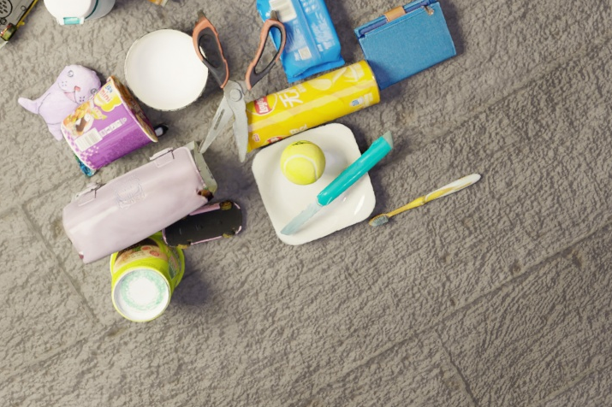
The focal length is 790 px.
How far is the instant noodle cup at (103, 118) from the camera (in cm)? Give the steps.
Edges: (70, 148), (139, 105)
Real size across the view ≈ 11.4 cm
Apparent size = √((139 - 70)² + (148 - 105)²) = 81 px
Distance from the camera = focal length × real size / apparent size = 790 × 11.4 / 81 = 111.2 cm
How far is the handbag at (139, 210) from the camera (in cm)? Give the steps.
Edges: (68, 238), (208, 167)
Real size across the view ≈ 22.1 cm
Apparent size = √((208 - 68)² + (238 - 167)²) = 157 px
Distance from the camera = focal length × real size / apparent size = 790 × 22.1 / 157 = 111.2 cm
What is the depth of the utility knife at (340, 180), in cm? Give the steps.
Edges: (286, 235), (393, 136)
Real size across the view ≈ 21.6 cm
Apparent size = √((393 - 286)² + (235 - 136)²) = 146 px
Distance from the camera = focal length × real size / apparent size = 790 × 21.6 / 146 = 116.9 cm
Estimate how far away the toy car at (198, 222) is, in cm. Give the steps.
Edges: (162, 234), (243, 214)
Real size across the view ≈ 12.4 cm
Apparent size = √((243 - 162)² + (234 - 214)²) = 83 px
Distance from the camera = focal length × real size / apparent size = 790 × 12.4 / 83 = 118.0 cm
